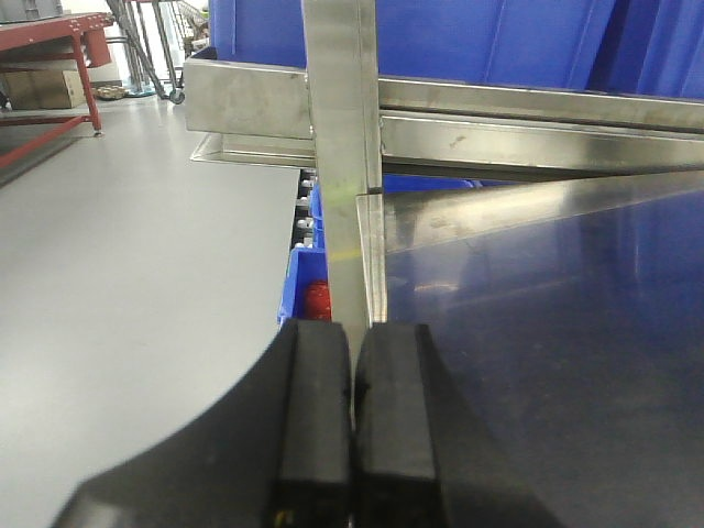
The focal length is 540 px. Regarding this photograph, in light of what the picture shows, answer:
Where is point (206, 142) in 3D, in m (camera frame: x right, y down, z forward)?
(-0.140, -0.101, 0.567)

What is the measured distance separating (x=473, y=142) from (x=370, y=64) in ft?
0.420

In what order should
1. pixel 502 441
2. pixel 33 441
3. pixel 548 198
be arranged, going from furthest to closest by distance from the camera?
pixel 33 441, pixel 548 198, pixel 502 441

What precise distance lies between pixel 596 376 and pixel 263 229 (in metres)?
1.814

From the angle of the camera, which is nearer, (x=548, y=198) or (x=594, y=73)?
(x=548, y=198)

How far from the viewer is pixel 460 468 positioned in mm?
74

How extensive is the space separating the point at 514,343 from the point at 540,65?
0.435 m

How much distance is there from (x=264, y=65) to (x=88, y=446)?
3.262ft

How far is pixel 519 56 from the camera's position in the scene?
0.629 meters

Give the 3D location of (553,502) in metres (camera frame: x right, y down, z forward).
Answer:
(0.083, 0.103, 0.217)

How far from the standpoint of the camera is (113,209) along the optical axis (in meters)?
2.298

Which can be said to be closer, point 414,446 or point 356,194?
point 414,446

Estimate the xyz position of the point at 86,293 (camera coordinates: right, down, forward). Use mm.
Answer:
(-794, 165, 1715)

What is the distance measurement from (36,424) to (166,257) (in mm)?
752

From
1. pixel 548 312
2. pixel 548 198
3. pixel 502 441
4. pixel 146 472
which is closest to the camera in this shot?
pixel 146 472

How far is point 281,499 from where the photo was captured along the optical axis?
7.1cm

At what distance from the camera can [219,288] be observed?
1.690m

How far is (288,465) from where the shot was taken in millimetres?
75

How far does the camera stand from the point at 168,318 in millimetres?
1563

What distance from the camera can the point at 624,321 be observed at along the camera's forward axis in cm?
32.7

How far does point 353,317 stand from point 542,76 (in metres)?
0.360

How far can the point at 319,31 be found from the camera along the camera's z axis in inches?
18.52
